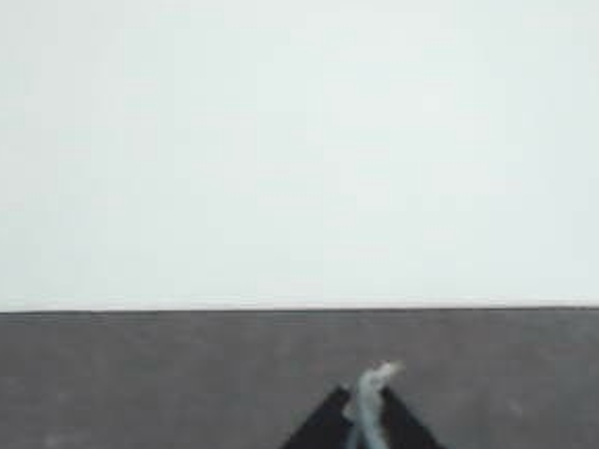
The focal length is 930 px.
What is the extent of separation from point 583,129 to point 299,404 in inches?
13.35

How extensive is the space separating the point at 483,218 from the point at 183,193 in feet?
0.871

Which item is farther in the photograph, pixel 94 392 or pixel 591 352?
pixel 591 352

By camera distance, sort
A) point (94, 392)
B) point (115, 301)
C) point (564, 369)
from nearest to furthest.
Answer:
point (94, 392)
point (564, 369)
point (115, 301)

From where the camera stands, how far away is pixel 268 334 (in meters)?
0.823

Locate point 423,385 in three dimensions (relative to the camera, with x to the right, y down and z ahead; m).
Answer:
(0.101, 0.132, 0.756)

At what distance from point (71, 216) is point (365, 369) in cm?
28.0

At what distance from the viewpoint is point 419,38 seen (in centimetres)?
75.8

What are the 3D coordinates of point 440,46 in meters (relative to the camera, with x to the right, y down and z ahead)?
(0.116, -0.147, 0.761)

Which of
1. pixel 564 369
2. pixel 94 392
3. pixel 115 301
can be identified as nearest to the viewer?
pixel 94 392

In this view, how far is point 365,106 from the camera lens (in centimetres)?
78.0

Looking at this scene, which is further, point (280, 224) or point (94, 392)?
point (280, 224)

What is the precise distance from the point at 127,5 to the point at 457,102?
0.910 ft

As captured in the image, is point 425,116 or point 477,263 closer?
point 425,116

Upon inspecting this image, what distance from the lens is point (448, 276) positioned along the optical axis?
852mm

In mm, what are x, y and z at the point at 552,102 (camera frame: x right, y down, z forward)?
(216, -105, 784)

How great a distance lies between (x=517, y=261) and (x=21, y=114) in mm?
446

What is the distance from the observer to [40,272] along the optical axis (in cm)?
82.9

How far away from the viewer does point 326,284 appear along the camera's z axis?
33.40 inches

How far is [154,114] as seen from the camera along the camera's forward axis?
2.544 feet

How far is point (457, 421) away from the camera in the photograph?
716 mm

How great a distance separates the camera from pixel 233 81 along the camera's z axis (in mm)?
767

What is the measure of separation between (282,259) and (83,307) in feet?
0.594
